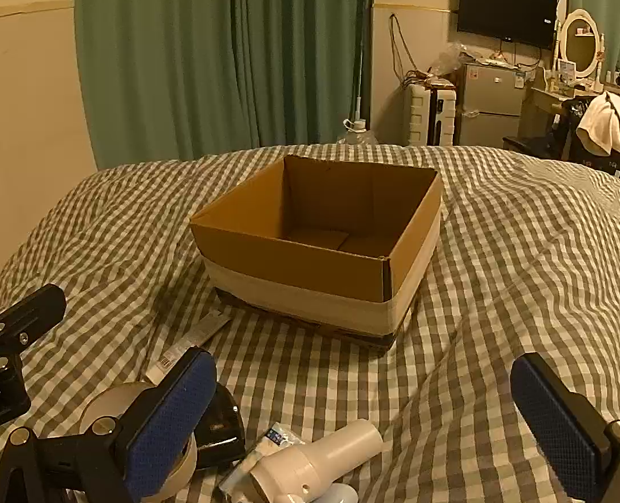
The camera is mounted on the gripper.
What's the camera's distance to the checked bed @ <566, 278>? Reply in plain English.
That's 29.4 centimeters.
Give me the direct distance from the checked bed @ <566, 278> to the white hair dryer @ <317, 466>. Reply in plain English.
~29.8 centimeters
Estimate the camera's range to the white hair dryer @ <317, 466>. Reply in plain English.
21.2 centimeters.
Does the camera see the point at <473, 102> at a greater distance than the point at <78, 123>? Write 1 for yes and 0 for no.
1
